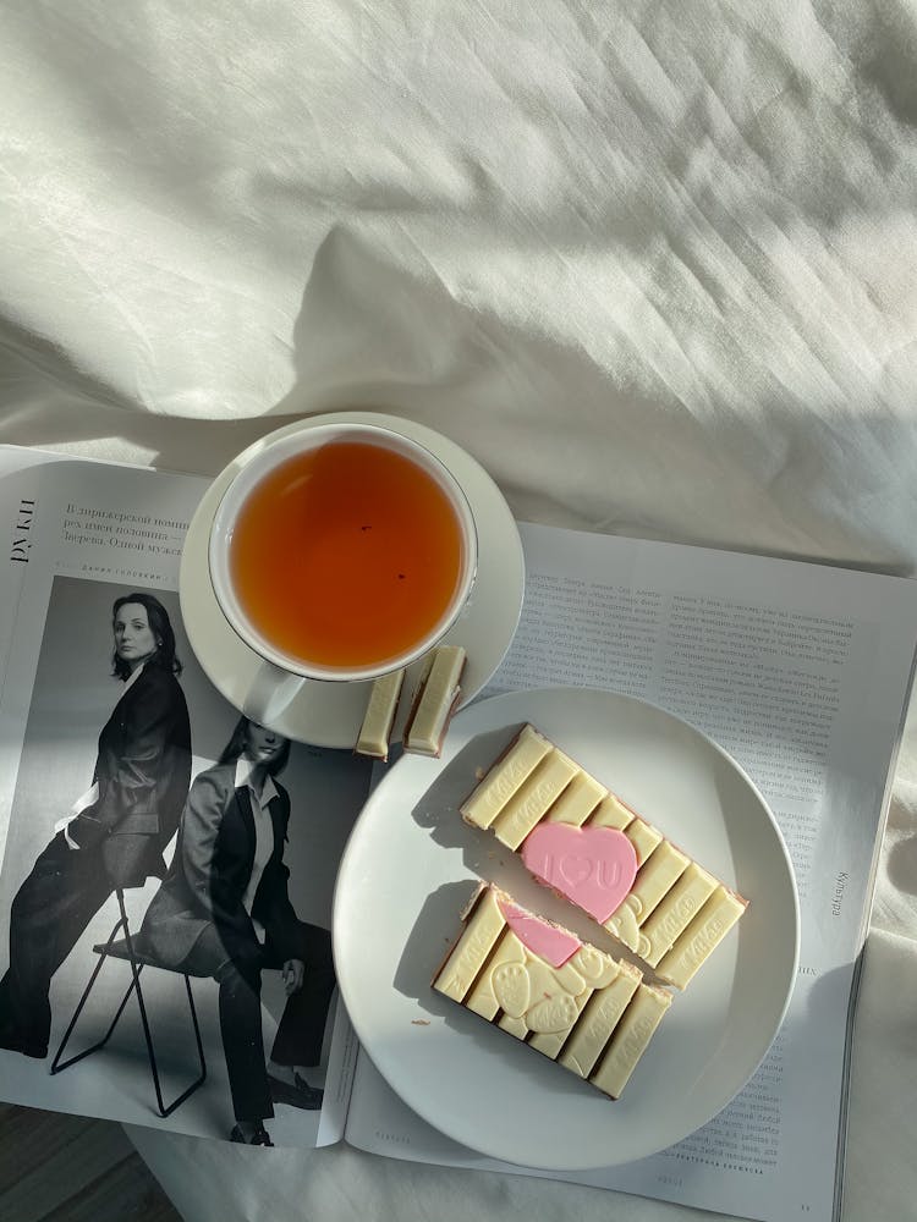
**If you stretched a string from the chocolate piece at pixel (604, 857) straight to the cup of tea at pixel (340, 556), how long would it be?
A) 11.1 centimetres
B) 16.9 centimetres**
B

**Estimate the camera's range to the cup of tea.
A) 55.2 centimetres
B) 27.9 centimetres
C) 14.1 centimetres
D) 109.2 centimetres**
A

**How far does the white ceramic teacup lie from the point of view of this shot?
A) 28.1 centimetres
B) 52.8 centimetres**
B

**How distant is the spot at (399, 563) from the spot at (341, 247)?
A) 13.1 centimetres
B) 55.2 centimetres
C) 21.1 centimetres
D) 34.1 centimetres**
A

